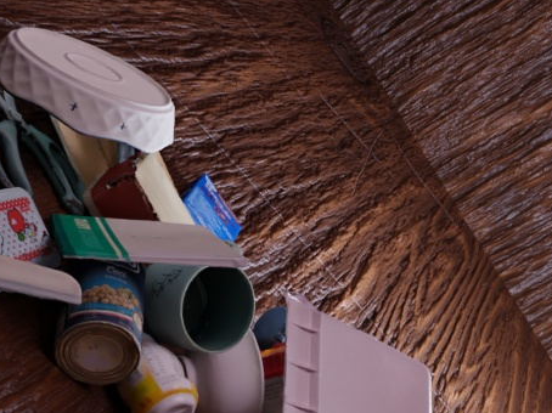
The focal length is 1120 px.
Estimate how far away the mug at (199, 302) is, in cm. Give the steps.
Edges: (144, 306), (254, 306)
Physical span ≈ 10.3 cm
Apparent span = 254 - 144 = 110 px
Depth = focal length × physical span / apparent span = 1120 × 10.3 / 110 = 104.9 cm
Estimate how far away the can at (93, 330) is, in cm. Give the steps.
Edges: (100, 261), (100, 385)
Physical span ≈ 10.9 cm
Apparent span = 385 - 261 = 124 px
Depth = focal length × physical span / apparent span = 1120 × 10.9 / 124 = 98.5 cm
